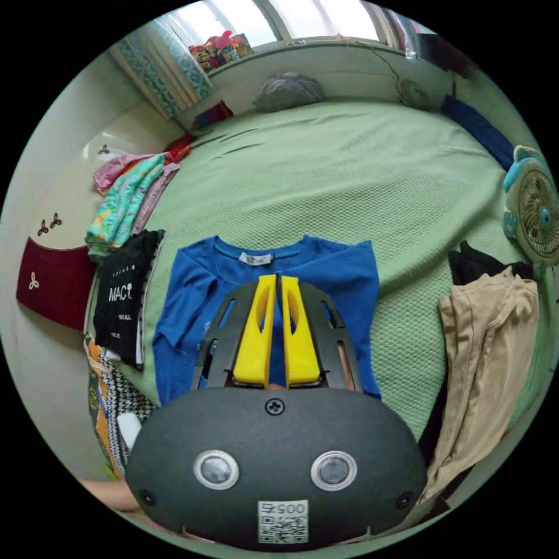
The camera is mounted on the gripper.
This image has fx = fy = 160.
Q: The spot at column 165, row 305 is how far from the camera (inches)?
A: That's 11.5 inches.
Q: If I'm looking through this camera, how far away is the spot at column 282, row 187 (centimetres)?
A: 31.7 centimetres or so.
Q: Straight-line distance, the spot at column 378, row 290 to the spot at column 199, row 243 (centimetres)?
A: 34.0 centimetres
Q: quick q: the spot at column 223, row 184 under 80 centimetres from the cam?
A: Yes.
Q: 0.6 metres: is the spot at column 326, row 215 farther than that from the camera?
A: No.
